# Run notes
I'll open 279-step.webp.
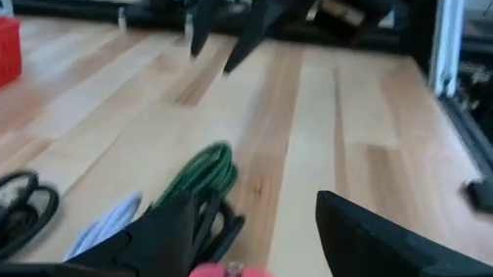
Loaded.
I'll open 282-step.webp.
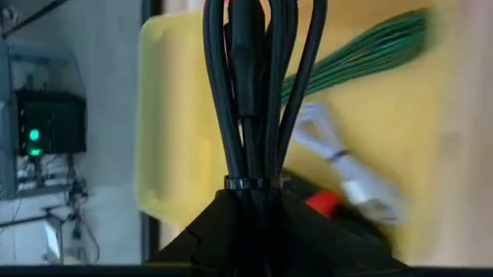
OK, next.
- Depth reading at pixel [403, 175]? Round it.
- 0.22 m, roughly.
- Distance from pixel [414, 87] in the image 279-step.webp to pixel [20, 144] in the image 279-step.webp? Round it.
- Roughly 0.39 m in a straight line.
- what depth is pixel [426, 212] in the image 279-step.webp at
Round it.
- Looks like 0.20 m.
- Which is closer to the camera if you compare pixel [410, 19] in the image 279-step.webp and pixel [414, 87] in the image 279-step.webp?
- It's pixel [414, 87] in the image 279-step.webp.
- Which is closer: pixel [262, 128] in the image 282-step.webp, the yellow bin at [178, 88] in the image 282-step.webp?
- Going with pixel [262, 128] in the image 282-step.webp.
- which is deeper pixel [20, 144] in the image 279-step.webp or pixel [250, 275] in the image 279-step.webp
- Pixel [20, 144] in the image 279-step.webp is farther.
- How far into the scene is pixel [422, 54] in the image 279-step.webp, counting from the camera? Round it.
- Close to 0.43 m.
